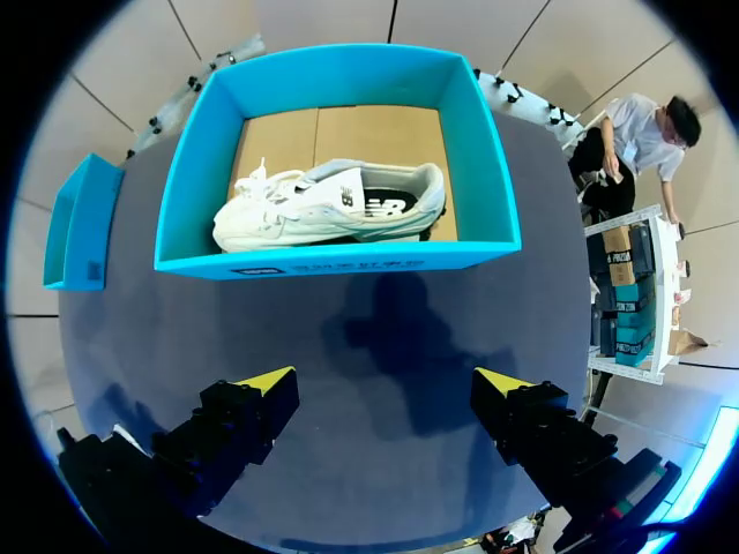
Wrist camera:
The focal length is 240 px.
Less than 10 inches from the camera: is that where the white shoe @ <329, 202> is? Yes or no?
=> Yes
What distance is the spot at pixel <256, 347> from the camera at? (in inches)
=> 12 inches
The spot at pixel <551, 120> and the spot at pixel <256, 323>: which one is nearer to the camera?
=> The spot at pixel <256, 323>
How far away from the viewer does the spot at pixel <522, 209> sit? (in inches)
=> 14 inches
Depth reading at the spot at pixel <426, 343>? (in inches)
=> 13 inches
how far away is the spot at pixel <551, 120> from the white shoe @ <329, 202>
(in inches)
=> 87 inches
